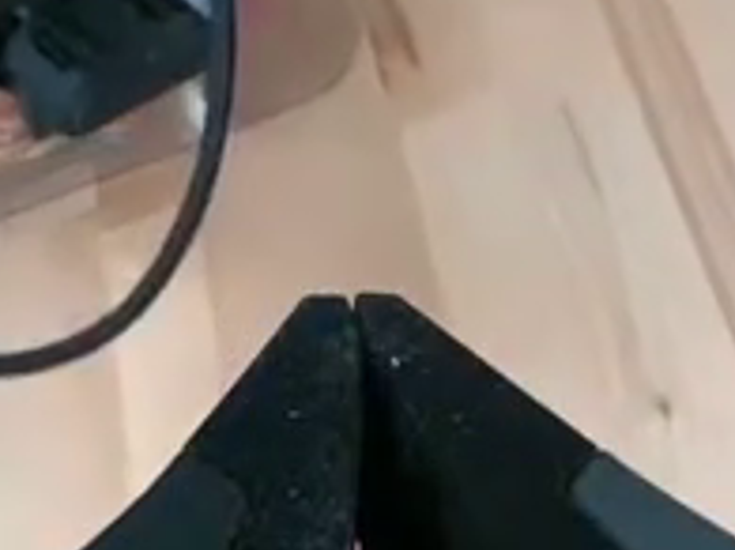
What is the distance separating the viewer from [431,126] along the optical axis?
0.510 metres

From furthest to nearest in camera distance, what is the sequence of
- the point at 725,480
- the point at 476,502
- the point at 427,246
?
1. the point at 427,246
2. the point at 725,480
3. the point at 476,502

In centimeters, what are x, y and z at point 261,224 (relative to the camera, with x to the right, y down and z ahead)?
(-4.6, -2.3, 52.1)

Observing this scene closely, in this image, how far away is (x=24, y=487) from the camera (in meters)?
0.516

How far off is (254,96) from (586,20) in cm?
14.7

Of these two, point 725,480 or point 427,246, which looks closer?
point 725,480

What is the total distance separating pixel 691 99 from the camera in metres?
0.477

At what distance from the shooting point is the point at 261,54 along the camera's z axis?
540 millimetres

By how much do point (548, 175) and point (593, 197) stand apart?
0.067ft

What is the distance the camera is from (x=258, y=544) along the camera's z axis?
65 mm

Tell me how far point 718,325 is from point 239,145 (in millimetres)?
214

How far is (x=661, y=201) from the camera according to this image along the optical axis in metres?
0.468

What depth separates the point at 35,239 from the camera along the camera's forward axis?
1.832 feet

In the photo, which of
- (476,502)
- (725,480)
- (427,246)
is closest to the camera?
(476,502)

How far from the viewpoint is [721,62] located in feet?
1.569

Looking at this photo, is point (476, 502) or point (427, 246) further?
point (427, 246)

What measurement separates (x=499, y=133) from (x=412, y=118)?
0.039 metres

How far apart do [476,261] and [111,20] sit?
0.192 meters

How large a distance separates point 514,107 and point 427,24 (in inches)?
2.29

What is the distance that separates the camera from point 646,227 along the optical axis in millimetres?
466

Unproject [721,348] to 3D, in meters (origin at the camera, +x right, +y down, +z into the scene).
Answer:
(0.121, 0.024, 0.444)

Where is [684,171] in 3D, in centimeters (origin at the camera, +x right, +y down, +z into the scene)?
(11.6, -4.0, 46.9)
